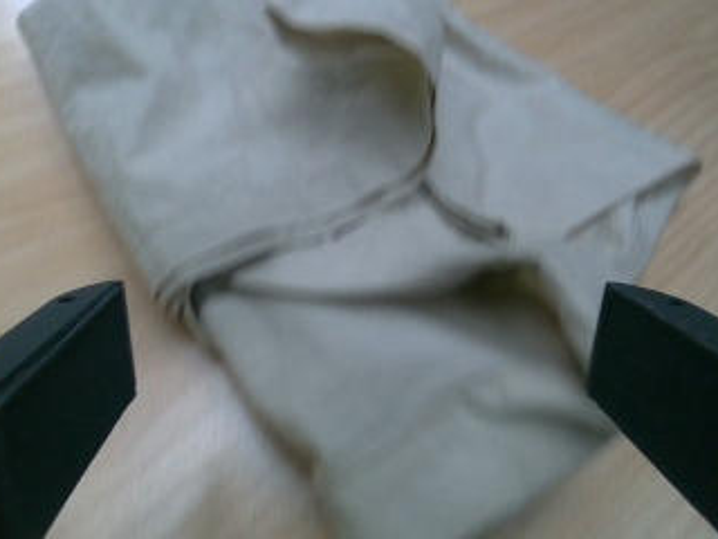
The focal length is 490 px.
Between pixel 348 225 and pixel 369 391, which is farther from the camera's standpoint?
pixel 348 225

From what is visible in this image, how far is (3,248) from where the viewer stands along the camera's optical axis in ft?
0.55

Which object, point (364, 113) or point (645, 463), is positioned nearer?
point (645, 463)

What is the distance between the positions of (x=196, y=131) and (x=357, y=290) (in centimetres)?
10.3

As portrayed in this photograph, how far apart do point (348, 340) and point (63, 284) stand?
10.5cm

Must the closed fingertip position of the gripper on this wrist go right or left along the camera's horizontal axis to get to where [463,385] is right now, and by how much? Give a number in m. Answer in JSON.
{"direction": "right", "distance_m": 0.026}

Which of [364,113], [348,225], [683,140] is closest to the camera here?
[348,225]

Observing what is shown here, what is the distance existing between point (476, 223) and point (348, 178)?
2.01 inches

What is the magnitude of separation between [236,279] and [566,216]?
12.7cm

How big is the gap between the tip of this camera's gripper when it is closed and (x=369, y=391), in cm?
3.0

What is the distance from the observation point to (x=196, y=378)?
0.500ft

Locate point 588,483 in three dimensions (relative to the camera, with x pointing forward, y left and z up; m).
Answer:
(0.151, -0.068, -0.064)

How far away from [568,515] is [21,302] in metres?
0.19

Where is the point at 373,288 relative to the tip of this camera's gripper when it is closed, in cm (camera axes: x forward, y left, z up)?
(4.0, -0.4, 0.2)

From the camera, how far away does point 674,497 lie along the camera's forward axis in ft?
0.50

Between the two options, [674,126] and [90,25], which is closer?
[90,25]

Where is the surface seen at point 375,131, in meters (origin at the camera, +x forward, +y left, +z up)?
(0.200, -0.006, 0.056)

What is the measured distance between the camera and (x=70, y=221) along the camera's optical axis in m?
0.18

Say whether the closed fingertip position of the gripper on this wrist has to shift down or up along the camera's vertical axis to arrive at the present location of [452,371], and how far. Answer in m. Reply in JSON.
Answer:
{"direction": "down", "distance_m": 0.018}

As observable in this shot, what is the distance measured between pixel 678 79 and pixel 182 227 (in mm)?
259

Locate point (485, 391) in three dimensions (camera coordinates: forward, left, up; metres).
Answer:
(0.125, -0.031, -0.031)

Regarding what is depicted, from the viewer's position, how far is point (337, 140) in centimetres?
19.9

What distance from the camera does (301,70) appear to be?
0.705 ft

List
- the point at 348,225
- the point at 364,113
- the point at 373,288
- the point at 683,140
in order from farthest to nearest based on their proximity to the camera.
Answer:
the point at 683,140 → the point at 364,113 → the point at 348,225 → the point at 373,288

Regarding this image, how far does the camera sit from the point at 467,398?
0.12 m

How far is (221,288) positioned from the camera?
156 millimetres

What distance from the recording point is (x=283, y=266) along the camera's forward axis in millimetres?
160
